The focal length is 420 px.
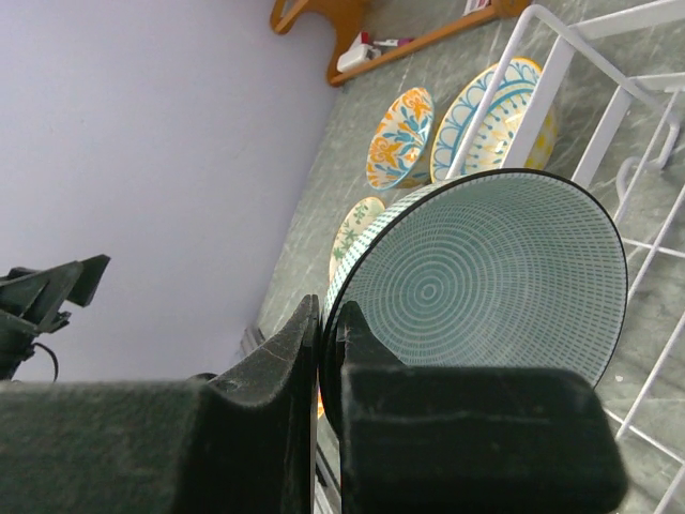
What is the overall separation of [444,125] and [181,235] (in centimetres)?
62.6

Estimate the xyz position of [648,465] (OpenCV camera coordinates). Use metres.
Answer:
(0.160, 0.114, 0.224)

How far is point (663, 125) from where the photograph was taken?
26.8 cm

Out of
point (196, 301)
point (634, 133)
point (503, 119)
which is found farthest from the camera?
point (196, 301)

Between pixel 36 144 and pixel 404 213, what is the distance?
0.835m

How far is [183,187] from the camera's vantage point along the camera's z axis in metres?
0.823

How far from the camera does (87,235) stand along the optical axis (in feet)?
2.550

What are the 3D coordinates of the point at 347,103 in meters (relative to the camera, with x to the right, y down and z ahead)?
(-0.006, -0.286, 0.798)

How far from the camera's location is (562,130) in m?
0.338

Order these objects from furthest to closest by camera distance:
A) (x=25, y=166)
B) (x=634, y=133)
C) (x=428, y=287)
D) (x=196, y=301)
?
(x=196, y=301), (x=25, y=166), (x=634, y=133), (x=428, y=287)

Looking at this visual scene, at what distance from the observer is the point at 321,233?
72.2 centimetres

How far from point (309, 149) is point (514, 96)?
594 millimetres

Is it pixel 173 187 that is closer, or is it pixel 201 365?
pixel 173 187

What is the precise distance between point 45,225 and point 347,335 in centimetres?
85.0

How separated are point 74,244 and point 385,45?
0.660 m

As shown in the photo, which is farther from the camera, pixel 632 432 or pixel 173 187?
pixel 173 187

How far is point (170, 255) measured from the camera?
0.843 meters

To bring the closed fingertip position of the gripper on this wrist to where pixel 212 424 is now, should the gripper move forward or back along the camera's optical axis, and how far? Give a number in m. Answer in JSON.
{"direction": "back", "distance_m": 0.116}

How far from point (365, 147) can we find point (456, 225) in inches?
21.21

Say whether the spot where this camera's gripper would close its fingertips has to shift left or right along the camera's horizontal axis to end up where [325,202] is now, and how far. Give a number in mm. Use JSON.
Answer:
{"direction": "left", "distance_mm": 41}

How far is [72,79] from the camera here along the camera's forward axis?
71.5 centimetres

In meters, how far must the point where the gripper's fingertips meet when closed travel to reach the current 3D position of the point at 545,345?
0.083

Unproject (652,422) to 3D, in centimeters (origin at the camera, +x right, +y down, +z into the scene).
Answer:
(16.5, 9.2, 22.7)

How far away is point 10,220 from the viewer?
726mm

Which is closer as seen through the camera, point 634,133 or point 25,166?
point 634,133

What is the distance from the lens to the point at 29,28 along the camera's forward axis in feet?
2.224

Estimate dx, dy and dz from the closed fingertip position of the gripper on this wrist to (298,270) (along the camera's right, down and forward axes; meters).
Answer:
(-0.093, 0.013, 0.625)
